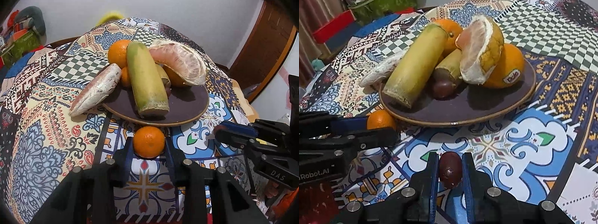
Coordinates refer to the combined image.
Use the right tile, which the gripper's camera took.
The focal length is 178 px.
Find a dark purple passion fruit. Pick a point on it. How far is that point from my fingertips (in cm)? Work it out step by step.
Where the fingertips would meet: pixel (449, 164), depth ≈ 12.9 cm
Dark purple passion fruit: pixel (450, 169), depth ≈ 11.1 cm
Forward = object depth - fingertip depth = 11.1 - 12.9 = -1.8 cm
Right of the fingertips ≈ 0.1 cm
Down from the fingertips ≈ -0.2 cm
Distance = sqrt(forward^2 + right^2 + down^2) = sqrt((-1.8)^2 + 0.1^2 + (-0.2)^2) = 1.8 cm
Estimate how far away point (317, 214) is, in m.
0.120
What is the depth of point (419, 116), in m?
0.167
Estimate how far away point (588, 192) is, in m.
0.097
